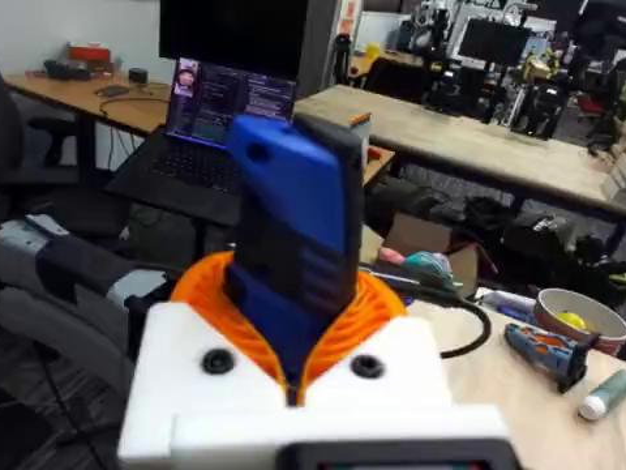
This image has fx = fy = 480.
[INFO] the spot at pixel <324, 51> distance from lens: 105.8 in.
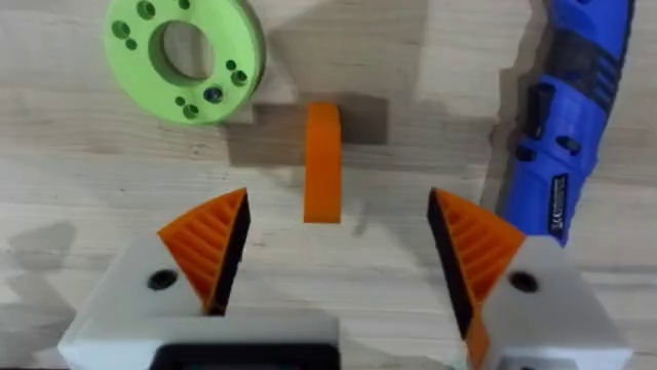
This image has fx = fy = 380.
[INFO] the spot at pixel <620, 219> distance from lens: 12.2 in.
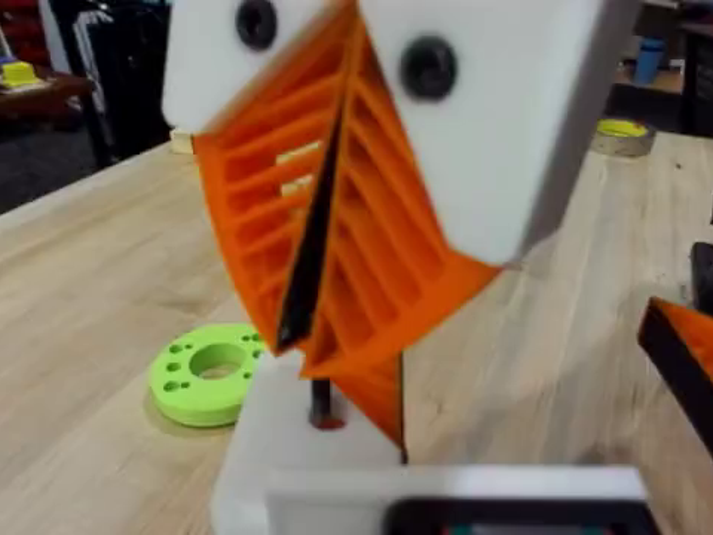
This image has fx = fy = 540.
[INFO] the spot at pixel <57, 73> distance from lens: 61.6 in.
